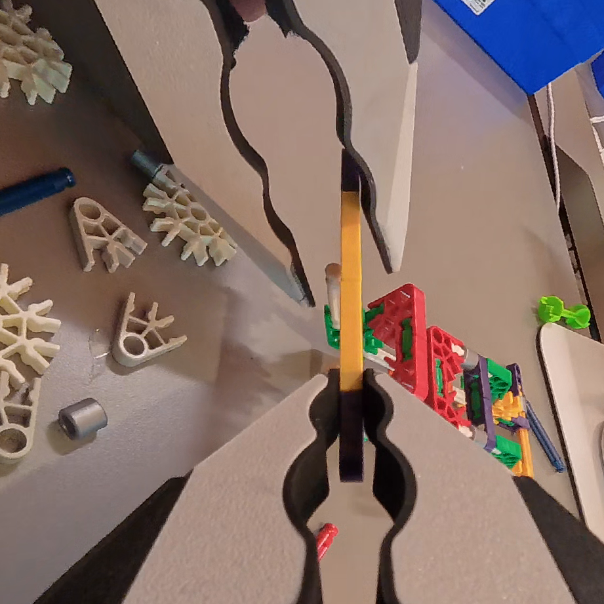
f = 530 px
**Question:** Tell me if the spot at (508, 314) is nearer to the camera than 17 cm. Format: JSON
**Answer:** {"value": false}

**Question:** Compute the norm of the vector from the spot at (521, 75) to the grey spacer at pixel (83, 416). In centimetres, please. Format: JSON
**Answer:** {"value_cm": 54.2}

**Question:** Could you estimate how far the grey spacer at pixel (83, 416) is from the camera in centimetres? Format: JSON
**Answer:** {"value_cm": 14.9}

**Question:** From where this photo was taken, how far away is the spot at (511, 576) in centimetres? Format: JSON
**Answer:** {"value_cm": 6.6}

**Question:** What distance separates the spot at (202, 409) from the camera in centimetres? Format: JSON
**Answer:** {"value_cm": 18.2}

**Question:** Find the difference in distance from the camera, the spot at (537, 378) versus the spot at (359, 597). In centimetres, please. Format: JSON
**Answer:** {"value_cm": 16.1}

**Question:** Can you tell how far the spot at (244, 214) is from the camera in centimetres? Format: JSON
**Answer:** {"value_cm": 17.5}

